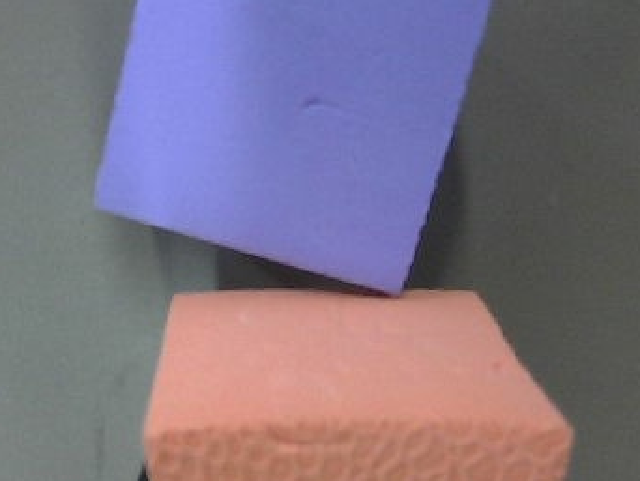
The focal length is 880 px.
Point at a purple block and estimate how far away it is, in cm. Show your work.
Position in the image: (294, 115)
Endpoints: (128, 45), (451, 139)
Apparent size = √((451 − 128)² + (139 − 45)²) = 336 px
Actual size ≈ 5.9 cm
Distance = focal length × actual size / apparent size = 880 × 5.9 / 336 = 15.5 cm
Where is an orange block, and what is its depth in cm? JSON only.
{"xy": [347, 397], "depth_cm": 12.5}
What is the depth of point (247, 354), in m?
0.142
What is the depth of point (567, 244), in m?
0.224
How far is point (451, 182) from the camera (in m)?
0.221
